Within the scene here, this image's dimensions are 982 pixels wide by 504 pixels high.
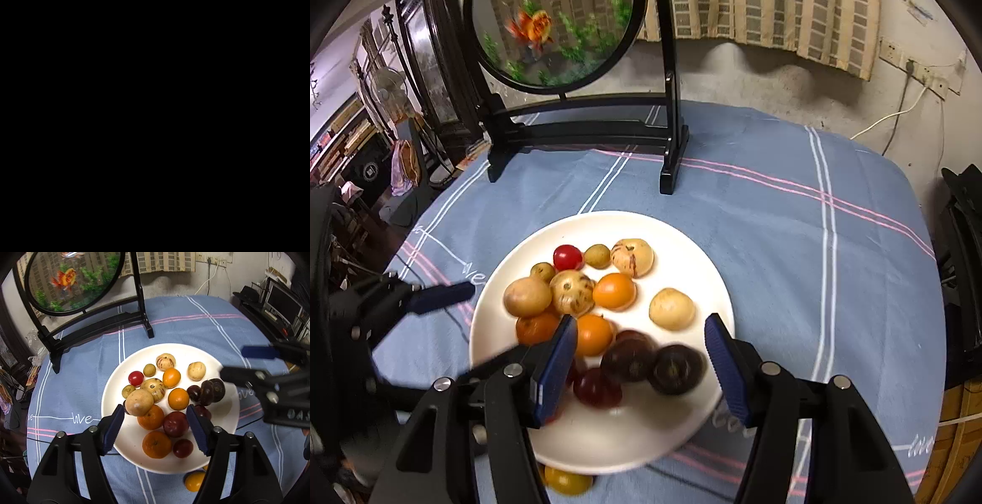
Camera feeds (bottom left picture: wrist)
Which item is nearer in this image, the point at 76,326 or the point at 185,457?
the point at 185,457

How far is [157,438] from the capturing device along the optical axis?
0.15 metres

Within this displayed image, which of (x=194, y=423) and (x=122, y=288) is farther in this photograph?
(x=122, y=288)

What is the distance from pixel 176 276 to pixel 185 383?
3.126 feet

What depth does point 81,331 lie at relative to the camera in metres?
0.31

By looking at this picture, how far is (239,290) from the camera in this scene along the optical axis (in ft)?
2.54

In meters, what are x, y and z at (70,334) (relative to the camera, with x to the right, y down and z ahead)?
(-0.279, -0.134, 0.306)

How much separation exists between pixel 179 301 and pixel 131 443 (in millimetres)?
501

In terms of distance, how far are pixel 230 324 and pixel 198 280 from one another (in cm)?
78.2

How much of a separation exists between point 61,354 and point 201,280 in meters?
1.14

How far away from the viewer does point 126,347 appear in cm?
32.0

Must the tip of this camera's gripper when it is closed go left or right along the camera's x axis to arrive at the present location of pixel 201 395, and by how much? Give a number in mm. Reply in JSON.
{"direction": "right", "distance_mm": 71}

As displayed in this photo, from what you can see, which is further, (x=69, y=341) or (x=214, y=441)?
(x=69, y=341)

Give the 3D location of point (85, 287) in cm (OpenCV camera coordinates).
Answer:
(-18.2, -22.9, 21.0)

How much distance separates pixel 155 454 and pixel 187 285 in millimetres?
1132

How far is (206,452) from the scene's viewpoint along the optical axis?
0.06m

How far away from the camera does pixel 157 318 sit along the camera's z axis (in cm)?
37.6

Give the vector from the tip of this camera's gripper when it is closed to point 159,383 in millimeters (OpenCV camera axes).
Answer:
(9, -19, 78)

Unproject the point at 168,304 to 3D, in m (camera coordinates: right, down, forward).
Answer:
(0.055, -0.283, 0.415)

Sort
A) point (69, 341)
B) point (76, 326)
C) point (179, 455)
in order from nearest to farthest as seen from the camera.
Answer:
point (179, 455) → point (69, 341) → point (76, 326)

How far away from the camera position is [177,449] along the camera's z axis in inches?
5.94

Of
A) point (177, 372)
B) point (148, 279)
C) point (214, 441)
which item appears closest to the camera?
point (214, 441)

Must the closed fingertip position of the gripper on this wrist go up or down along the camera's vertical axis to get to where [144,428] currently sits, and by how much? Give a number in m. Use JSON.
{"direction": "down", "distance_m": 0.051}

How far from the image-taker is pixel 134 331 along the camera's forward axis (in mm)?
360

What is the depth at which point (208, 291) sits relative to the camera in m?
0.83

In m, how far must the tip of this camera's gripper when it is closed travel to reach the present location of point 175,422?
0.06

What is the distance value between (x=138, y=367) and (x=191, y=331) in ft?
0.64
